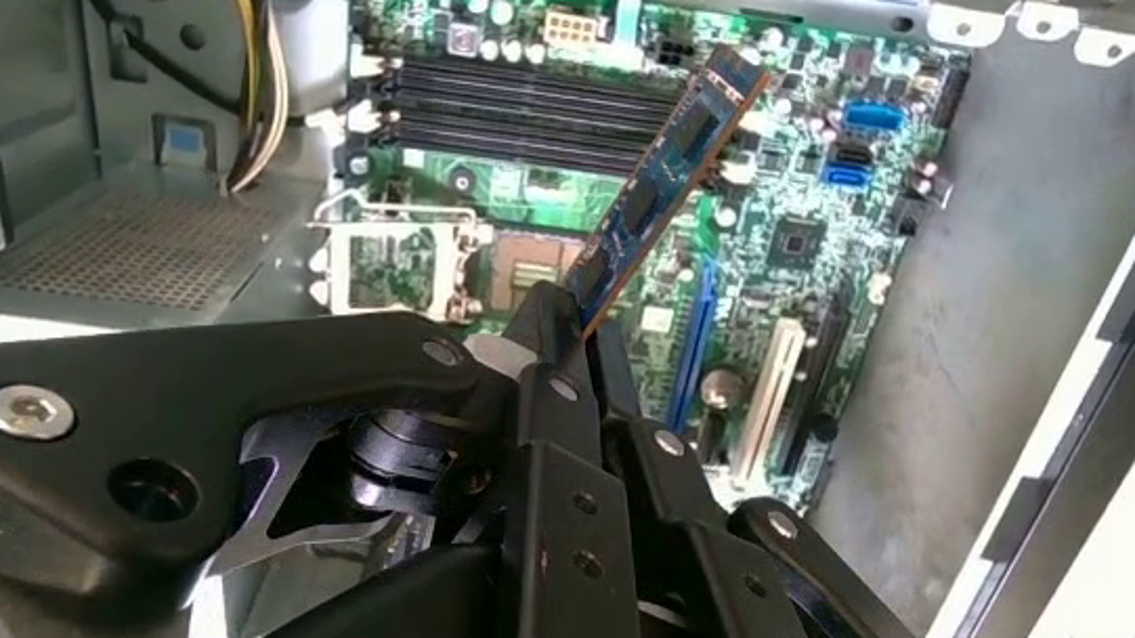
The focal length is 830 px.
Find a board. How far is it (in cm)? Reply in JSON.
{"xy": [672, 181], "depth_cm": 14.1}
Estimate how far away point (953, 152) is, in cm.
33.5
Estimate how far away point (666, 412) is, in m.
0.404
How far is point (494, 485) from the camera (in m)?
0.102
